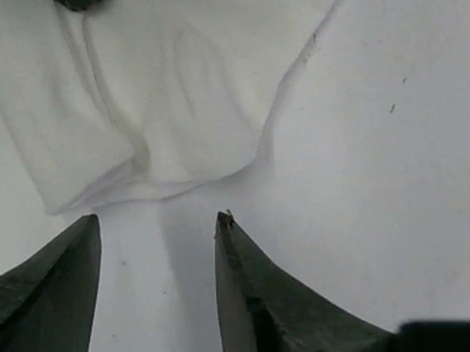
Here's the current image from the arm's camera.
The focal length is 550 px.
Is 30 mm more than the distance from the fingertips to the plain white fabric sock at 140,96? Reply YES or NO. NO
